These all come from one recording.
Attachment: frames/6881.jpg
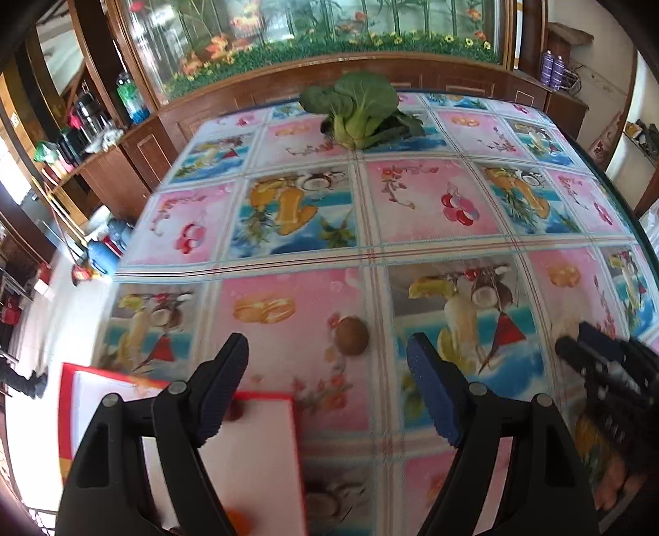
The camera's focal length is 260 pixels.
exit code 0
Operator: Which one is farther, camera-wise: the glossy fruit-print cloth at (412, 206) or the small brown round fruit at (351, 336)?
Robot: glossy fruit-print cloth
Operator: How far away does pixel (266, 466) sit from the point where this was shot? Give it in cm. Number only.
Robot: 12.6
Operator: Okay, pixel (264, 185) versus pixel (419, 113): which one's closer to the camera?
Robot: pixel (264, 185)
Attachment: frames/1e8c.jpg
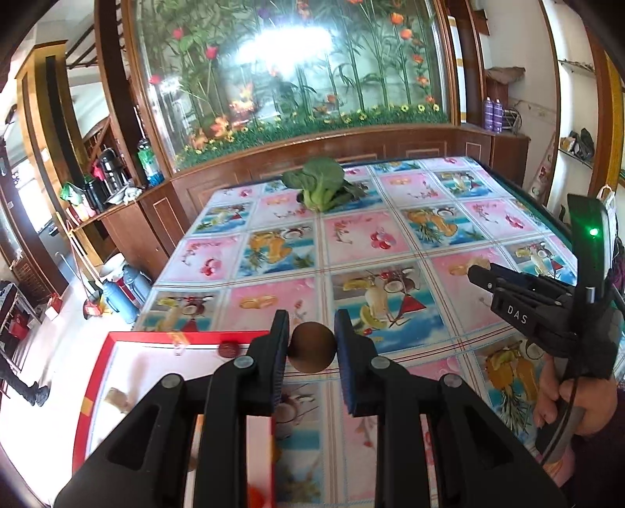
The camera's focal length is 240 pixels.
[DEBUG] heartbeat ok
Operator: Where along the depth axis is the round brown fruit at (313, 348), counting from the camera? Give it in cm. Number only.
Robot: 10.8
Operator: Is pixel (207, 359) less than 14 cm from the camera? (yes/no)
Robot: no
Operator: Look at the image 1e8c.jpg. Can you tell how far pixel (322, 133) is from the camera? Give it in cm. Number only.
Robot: 116.9
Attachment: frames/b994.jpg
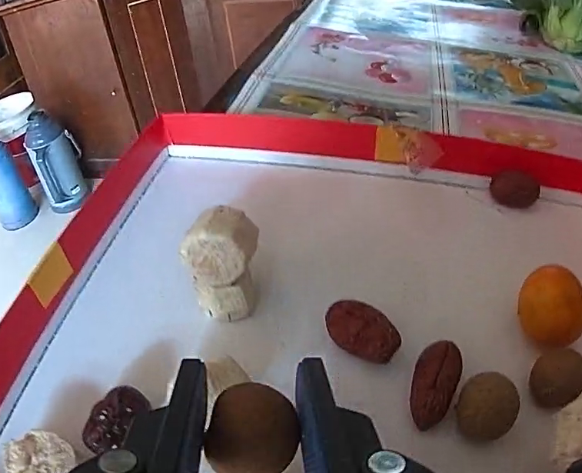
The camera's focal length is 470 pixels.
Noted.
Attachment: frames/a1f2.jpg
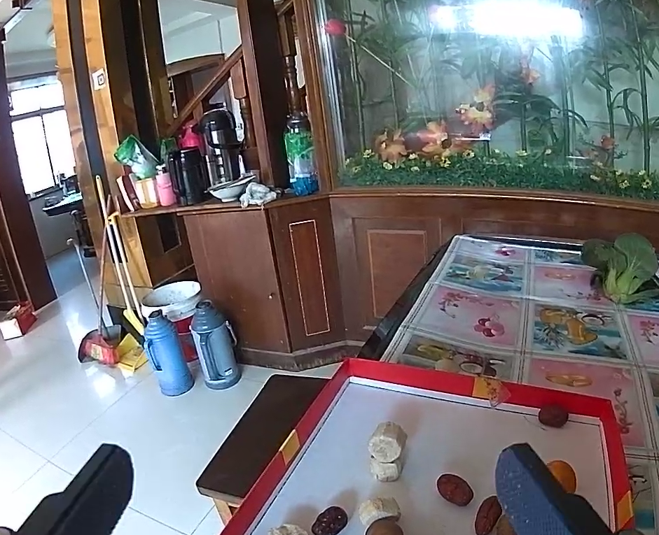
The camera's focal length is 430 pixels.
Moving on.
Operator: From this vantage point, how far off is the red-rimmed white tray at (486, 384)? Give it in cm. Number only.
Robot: 35.6
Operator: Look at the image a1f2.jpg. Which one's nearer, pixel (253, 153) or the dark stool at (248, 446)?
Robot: dark stool at (248, 446)
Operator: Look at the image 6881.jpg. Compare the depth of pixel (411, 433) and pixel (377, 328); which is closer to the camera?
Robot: pixel (411, 433)
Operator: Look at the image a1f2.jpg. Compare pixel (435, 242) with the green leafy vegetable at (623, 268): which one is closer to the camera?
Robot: green leafy vegetable at (623, 268)
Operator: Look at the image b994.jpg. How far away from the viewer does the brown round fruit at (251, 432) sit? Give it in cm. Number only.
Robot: 10.4
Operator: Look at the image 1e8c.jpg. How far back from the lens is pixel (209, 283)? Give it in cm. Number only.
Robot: 35.9
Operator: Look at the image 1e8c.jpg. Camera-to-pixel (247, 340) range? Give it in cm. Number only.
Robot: 24.7
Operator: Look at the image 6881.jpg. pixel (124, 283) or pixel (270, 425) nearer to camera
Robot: pixel (270, 425)
